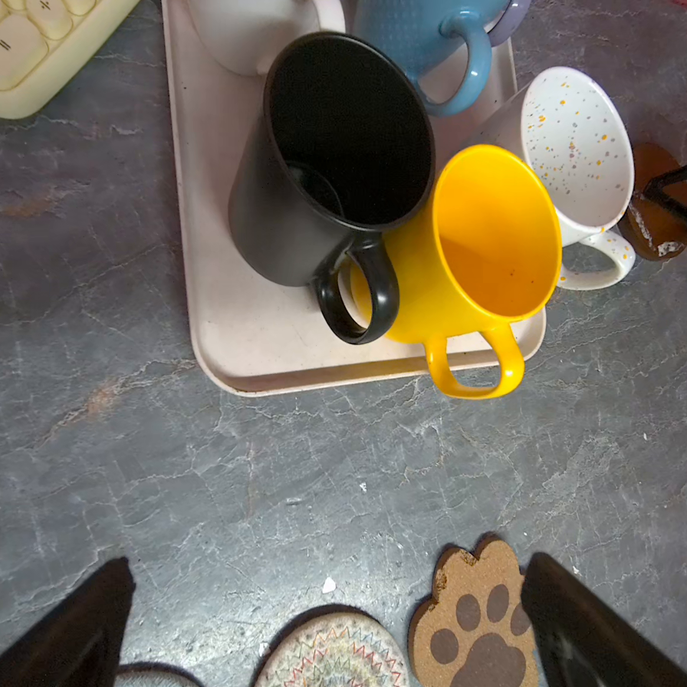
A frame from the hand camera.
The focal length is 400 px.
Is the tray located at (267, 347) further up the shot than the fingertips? Yes.
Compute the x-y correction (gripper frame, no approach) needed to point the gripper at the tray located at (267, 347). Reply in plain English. The alignment correction needed for the tray located at (267, 347) in gripper coordinates is 1.4 inches left and 0.8 inches down.
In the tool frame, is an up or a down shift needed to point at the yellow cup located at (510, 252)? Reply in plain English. In the end effector's frame, pointing straight at the yellow cup located at (510, 252) requires the gripper to move up.
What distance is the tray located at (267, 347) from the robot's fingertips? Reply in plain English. roughly 6.5 inches
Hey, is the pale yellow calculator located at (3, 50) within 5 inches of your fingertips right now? no
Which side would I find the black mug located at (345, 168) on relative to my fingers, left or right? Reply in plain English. Confirmed: right.
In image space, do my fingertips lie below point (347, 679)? No.
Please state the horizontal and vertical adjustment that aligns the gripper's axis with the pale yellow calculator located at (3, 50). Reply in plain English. Move the gripper 6.0 inches left and 4.8 inches up.
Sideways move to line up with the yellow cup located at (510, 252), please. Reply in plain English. About 4.2 inches right.
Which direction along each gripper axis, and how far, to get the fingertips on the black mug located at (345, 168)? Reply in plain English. In the end effector's own frame, reaching the black mug located at (345, 168) takes a move of 0.5 inches right, 2.8 inches up and 7.9 inches forward.
